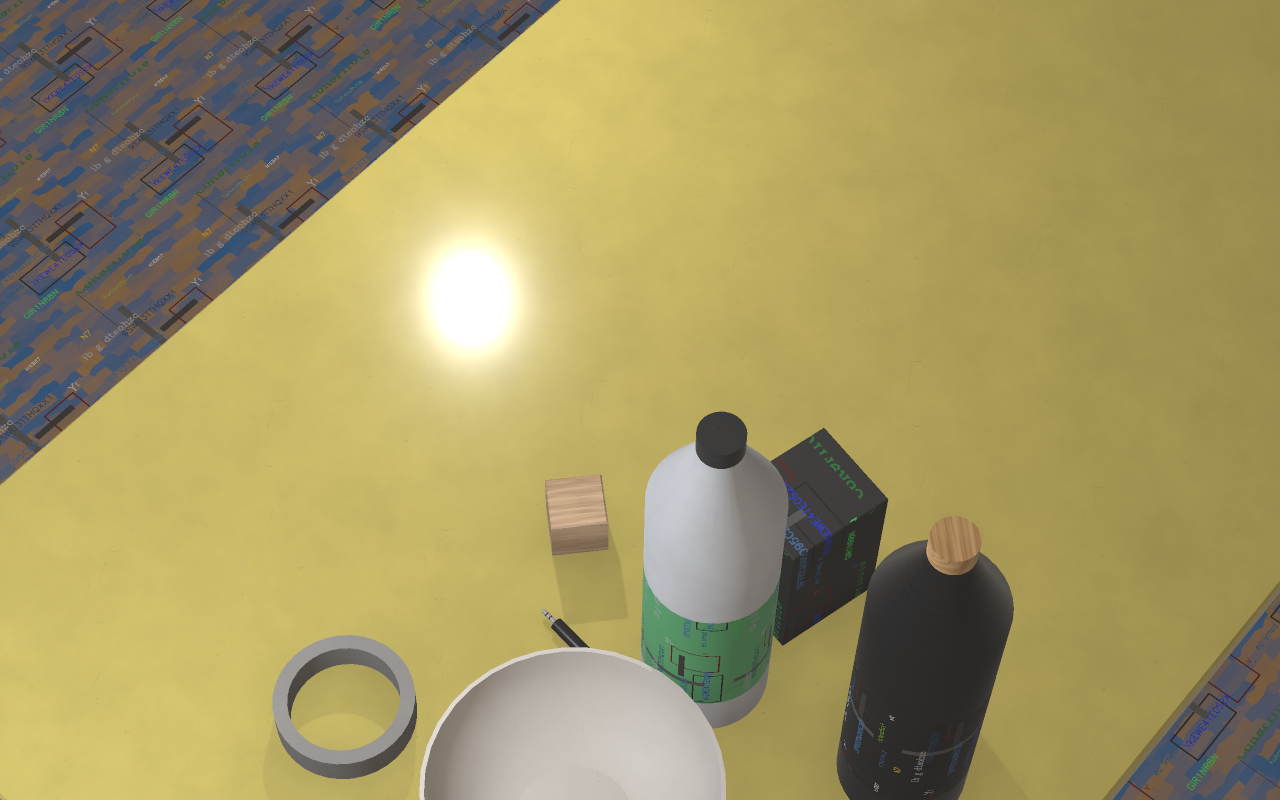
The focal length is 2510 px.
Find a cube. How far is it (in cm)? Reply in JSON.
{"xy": [577, 514], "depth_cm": 175.3}
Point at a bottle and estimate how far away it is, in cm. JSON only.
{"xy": [713, 568], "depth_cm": 151.9}
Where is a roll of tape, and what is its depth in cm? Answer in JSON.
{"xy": [328, 658], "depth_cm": 172.0}
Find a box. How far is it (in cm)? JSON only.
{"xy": [825, 533], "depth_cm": 165.0}
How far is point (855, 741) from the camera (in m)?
1.616
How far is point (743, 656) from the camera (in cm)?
163.0
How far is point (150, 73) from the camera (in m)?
3.237
